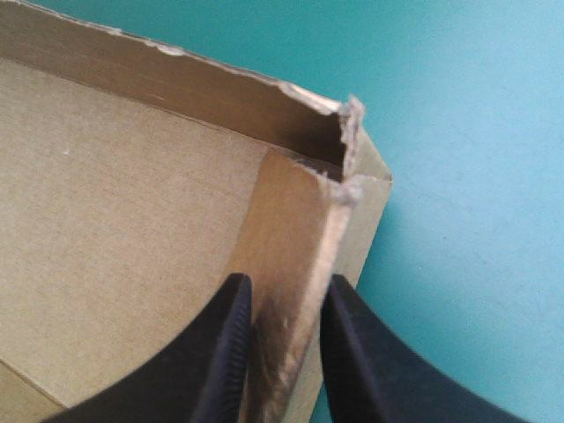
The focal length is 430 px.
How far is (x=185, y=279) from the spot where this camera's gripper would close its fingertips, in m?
0.11

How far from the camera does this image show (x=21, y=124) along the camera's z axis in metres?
0.27

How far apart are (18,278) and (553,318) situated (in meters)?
0.28

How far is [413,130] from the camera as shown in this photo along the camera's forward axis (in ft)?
0.74

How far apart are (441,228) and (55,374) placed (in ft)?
0.73

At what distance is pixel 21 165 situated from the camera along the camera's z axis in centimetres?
26.9

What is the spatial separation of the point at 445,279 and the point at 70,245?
0.671ft

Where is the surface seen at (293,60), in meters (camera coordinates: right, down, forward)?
(0.007, -0.076, 0.254)

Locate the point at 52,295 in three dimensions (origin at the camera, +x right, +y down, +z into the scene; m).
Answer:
(-0.131, 0.060, 0.253)

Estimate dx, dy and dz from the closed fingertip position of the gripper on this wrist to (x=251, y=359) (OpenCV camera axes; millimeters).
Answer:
(-9, 14, -3)

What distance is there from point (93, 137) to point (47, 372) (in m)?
0.14

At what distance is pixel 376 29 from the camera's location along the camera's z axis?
0.797 feet

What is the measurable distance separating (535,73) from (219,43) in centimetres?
17.5

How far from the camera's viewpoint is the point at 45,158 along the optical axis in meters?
0.26

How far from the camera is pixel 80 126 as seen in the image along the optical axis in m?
0.26

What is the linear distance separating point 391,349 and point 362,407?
1.5 cm

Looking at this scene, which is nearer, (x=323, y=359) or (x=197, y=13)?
(x=323, y=359)

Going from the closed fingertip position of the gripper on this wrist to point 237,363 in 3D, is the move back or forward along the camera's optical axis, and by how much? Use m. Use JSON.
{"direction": "back", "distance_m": 0.027}

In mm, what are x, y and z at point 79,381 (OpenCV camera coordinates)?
(-109, 103, 239)

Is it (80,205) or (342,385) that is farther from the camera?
(80,205)

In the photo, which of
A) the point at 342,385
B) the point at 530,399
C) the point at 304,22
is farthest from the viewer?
the point at 304,22

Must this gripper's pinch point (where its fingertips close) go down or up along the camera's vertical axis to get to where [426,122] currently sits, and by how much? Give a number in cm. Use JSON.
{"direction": "up", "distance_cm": 6.7}

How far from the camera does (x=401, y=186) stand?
8.69 inches

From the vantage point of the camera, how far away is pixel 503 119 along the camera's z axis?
214 mm

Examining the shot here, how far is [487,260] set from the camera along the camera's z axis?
202 millimetres

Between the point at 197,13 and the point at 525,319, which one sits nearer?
the point at 525,319

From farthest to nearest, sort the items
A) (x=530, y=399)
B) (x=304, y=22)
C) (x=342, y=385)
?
(x=304, y=22), (x=530, y=399), (x=342, y=385)
